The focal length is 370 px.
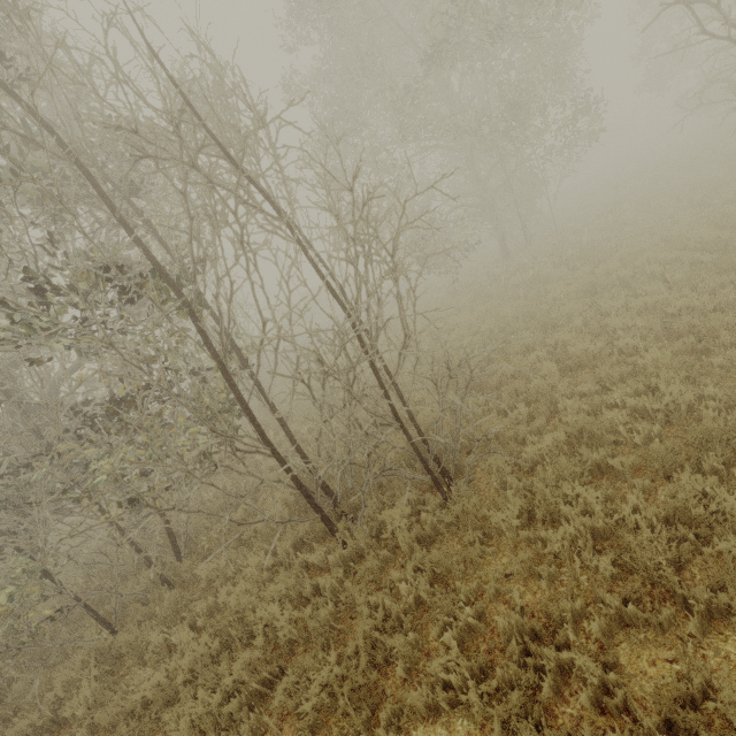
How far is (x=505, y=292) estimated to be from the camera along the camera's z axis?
1364 cm

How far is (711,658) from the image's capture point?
10.3 feet

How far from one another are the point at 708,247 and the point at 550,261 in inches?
213

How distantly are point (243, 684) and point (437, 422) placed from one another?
442cm

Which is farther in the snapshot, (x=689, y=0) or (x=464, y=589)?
(x=689, y=0)

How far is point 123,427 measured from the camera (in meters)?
6.58

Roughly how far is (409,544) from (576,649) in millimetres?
2334

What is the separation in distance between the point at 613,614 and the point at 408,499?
3321 mm

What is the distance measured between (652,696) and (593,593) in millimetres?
824

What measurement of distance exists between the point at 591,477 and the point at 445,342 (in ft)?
9.90

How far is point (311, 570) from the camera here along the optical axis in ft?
20.7

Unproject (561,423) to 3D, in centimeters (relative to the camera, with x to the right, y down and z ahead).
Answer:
(347, 100, 659)

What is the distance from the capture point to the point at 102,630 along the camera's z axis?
6883mm

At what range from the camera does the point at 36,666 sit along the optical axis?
7.28m

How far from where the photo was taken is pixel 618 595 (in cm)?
355

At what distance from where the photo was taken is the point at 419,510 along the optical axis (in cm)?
618

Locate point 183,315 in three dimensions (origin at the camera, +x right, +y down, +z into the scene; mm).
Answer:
(-2682, -760, 5348)

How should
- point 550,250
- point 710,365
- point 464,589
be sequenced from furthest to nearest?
point 550,250
point 710,365
point 464,589

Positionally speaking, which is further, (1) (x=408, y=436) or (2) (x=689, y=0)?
(2) (x=689, y=0)

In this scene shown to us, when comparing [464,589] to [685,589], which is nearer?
[685,589]

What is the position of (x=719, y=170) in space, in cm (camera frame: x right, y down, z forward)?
(1364, -766, 1429)

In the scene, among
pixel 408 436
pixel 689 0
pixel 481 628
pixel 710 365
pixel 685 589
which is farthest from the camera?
pixel 689 0

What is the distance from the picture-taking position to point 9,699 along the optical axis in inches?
250
